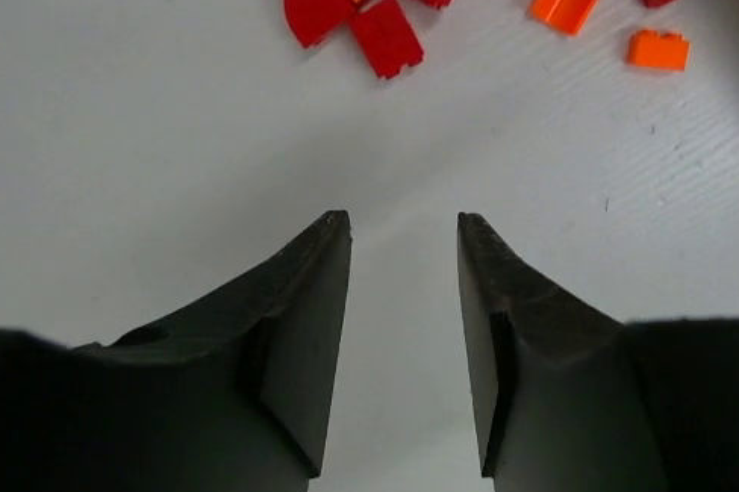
**How far ahead along the tool axis is the small orange lego located at <564, 0> from the TCP, in mm?**
68 millimetres

**Follow the gripper's pointing line: does it get within 30 millimetres of the small orange lego located at <564, 0>? Answer yes or no.**
No

**What is the lateral distance, with direction, from the gripper tips to the small orange brick located at <662, 52>, in mm?**
Right: 80 millimetres

**What depth would a depth sensor at the camera report for the small orange brick located at <662, 52>, in mm?**
181 millimetres

